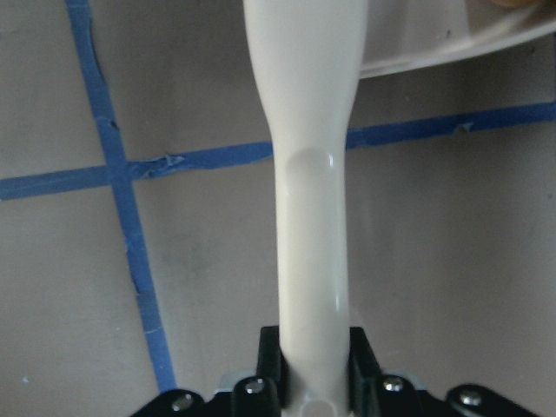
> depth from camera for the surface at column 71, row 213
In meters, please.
0.199 m.
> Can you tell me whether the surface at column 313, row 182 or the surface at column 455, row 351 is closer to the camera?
The surface at column 313, row 182.
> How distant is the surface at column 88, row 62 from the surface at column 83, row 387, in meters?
0.168 m.
